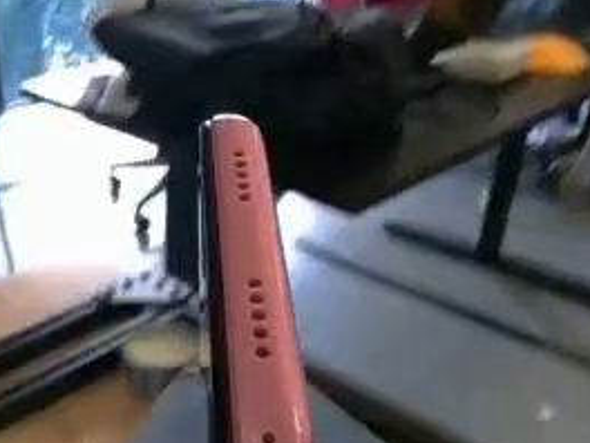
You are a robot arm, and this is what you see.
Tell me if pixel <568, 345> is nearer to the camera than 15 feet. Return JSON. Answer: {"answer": true}
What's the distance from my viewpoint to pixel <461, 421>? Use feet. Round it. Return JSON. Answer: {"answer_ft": 6}
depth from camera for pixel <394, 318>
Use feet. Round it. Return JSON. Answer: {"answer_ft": 7}
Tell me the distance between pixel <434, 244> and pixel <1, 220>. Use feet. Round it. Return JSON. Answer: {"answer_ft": 5}
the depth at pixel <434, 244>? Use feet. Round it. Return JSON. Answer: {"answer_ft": 9}
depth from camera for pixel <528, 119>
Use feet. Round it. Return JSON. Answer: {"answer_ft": 4}
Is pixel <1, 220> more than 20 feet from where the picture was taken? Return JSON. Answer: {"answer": false}
